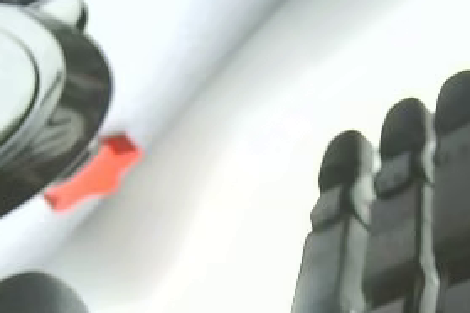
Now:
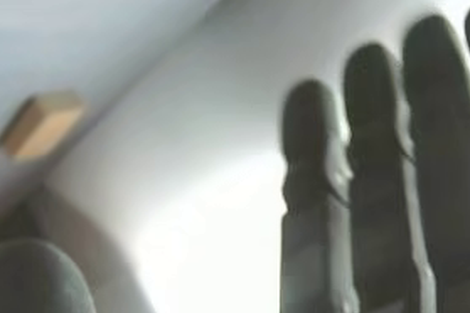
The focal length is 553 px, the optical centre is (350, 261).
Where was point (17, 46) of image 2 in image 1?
out of view
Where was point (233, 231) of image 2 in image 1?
out of view
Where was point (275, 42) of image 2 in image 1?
[129, 254]
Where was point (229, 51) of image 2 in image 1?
[91, 264]
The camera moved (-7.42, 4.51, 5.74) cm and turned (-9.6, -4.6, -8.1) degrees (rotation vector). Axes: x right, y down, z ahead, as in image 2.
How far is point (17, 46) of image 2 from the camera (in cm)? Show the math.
Match in image 1: out of view, so can't triangulate
Depth by eye ≈ 27.7 cm
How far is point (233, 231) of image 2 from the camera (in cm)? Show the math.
Match in image 1: out of view, so can't triangulate
Depth by eye ≈ 42.7 cm
